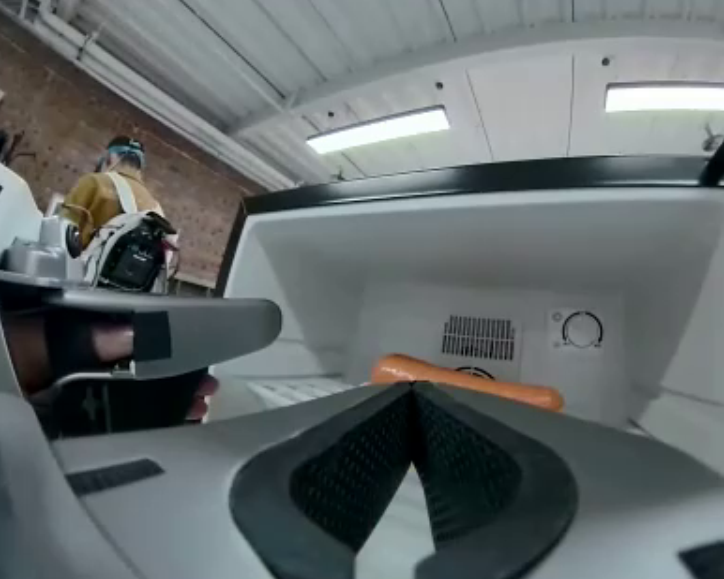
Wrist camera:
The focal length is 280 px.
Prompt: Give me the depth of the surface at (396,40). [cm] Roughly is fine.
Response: 137 centimeters

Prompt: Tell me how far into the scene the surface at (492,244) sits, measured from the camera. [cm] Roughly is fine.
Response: 20 centimeters

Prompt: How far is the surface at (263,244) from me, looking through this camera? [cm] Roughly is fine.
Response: 27 centimeters

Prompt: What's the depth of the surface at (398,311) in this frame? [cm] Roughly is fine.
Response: 38 centimeters

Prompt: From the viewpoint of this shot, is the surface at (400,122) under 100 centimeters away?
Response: nope

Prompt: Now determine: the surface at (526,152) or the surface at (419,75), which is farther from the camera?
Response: the surface at (526,152)

